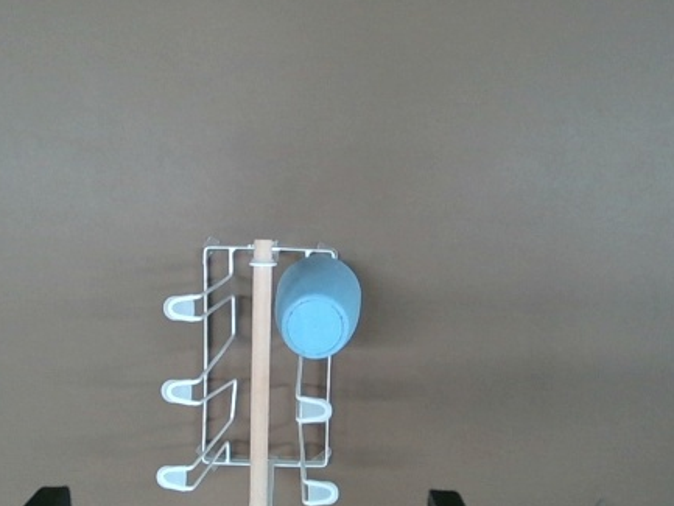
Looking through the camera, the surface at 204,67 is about 0.604 m away.
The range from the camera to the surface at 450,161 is 0.626 m.
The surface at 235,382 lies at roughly 0.615 m from the camera.
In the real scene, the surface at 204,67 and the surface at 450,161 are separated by 0.263 m, point to point.
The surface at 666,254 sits 0.649 m from the camera.
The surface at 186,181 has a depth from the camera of 0.607 m.
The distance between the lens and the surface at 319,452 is 0.629 m.
